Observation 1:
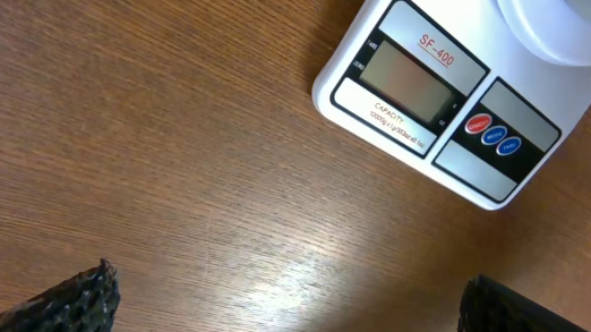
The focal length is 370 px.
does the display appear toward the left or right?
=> Right
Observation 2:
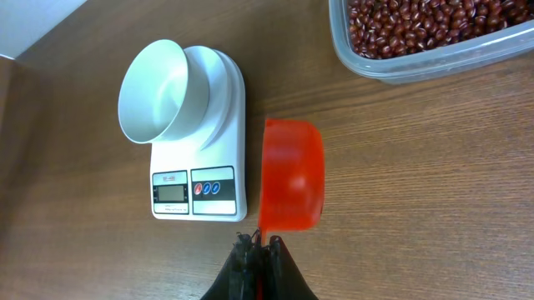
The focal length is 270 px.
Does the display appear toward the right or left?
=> Left
